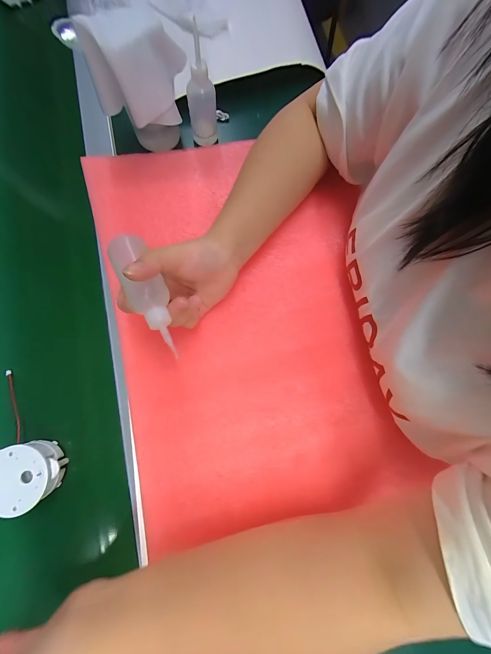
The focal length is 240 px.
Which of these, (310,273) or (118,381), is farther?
(310,273)

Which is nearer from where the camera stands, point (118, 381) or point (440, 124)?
point (440, 124)

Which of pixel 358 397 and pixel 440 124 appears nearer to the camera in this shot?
pixel 440 124

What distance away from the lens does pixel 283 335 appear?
0.951 ft

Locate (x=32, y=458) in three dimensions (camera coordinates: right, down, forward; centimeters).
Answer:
(-21.2, 13.1, 24.0)

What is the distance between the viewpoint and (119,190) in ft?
1.001

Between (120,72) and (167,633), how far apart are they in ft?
1.593

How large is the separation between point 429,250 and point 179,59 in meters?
0.352

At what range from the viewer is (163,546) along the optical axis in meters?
0.231

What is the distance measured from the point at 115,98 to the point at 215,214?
169 mm

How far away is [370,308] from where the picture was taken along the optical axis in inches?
10.02

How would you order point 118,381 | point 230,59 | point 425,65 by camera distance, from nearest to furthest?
point 425,65, point 118,381, point 230,59

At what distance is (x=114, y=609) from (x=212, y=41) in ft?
2.275

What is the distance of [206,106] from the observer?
0.323 meters

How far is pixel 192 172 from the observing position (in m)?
0.324

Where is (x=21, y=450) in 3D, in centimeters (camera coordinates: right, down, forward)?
(-22.3, 12.3, 24.0)

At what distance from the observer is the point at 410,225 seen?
0.196 meters

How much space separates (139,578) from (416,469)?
0.285 metres

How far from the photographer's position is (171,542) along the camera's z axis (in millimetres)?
233

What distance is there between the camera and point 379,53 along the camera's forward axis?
0.683ft

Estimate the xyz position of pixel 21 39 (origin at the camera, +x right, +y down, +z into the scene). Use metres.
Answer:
(-0.402, -0.515, 0.431)

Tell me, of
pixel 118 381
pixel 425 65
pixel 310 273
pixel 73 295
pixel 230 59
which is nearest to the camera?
pixel 425 65

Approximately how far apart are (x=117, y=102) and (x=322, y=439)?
0.463 meters
